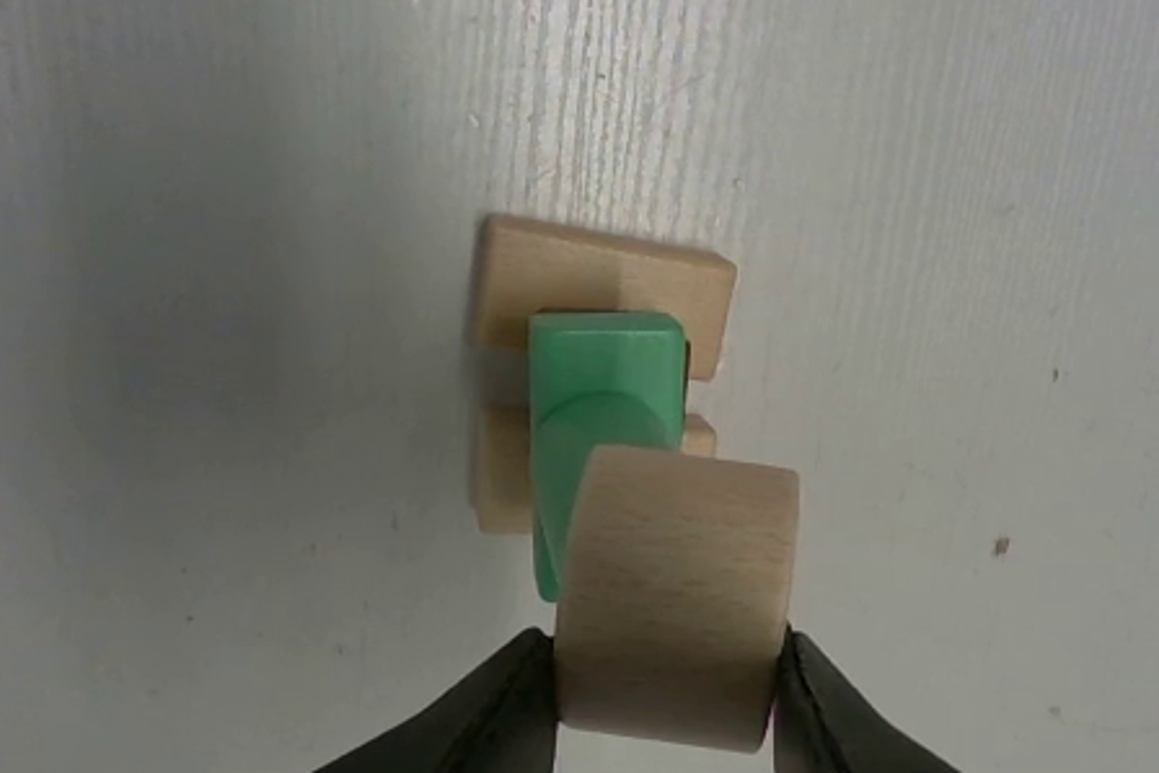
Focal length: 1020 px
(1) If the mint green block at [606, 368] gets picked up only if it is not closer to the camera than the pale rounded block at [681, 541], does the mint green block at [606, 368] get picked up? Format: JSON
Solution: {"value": "yes"}
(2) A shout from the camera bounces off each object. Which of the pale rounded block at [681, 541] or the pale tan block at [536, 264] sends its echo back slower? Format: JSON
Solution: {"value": "the pale tan block"}
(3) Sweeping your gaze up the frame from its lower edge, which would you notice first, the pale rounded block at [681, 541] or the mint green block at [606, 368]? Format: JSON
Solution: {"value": "the pale rounded block"}
